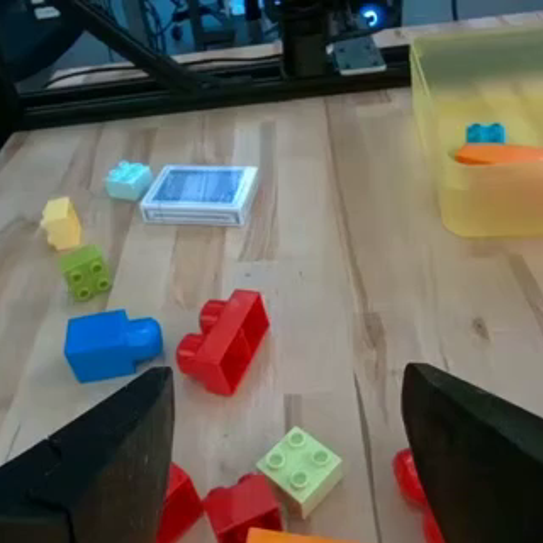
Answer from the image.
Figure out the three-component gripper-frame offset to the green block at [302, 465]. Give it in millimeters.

17 mm right, 119 mm down, 136 mm forward

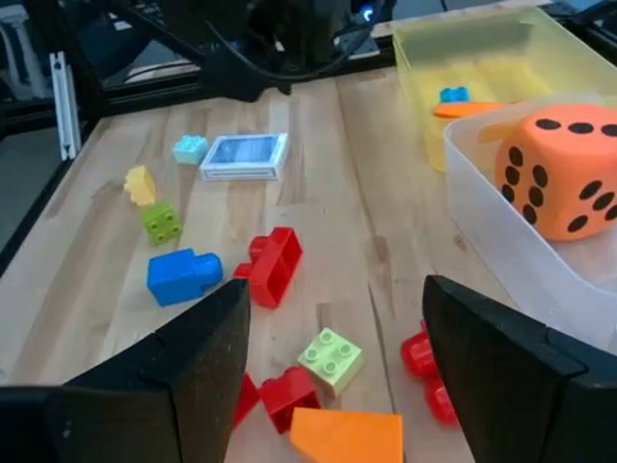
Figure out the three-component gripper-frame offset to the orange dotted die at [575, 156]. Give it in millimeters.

176 mm right, 3 mm up, 192 mm forward

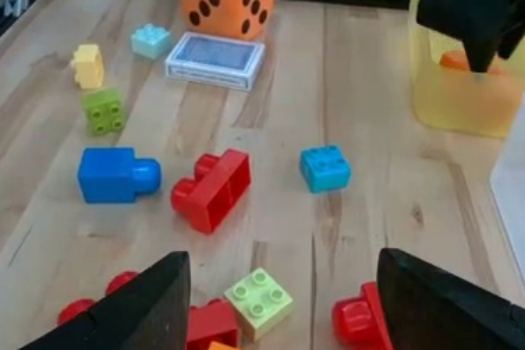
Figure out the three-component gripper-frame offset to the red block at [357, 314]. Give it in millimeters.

53 mm right, 105 mm down, 135 mm forward

